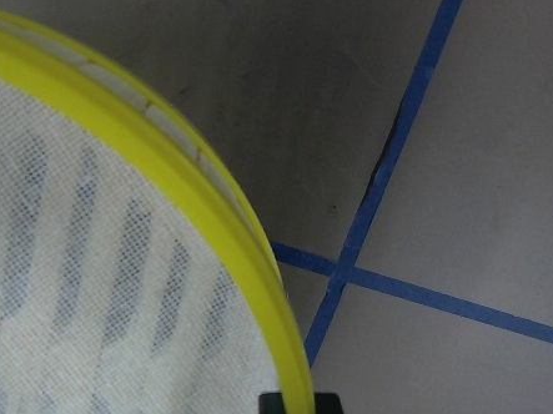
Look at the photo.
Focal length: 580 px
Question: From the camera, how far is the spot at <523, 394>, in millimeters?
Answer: about 355 millimeters

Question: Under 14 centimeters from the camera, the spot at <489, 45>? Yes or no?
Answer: no

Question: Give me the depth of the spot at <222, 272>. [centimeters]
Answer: about 15.2 centimeters

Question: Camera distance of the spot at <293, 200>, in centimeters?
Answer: about 30.8 centimeters

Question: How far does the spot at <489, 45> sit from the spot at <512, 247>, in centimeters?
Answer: about 11.2 centimeters

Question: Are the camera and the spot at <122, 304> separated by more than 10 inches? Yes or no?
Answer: no

